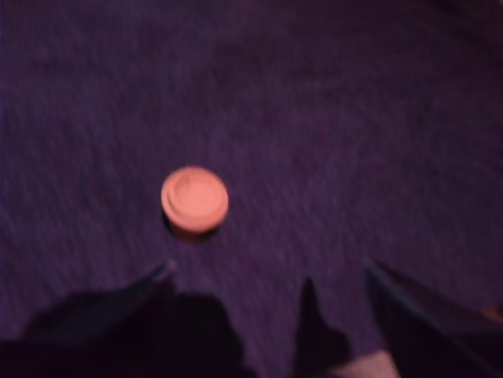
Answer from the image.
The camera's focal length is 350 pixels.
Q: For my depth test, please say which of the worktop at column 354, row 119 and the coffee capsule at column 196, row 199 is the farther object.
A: worktop
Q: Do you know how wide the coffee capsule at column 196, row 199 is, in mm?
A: 30
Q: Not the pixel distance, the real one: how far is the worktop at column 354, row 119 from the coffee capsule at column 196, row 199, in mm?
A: 157
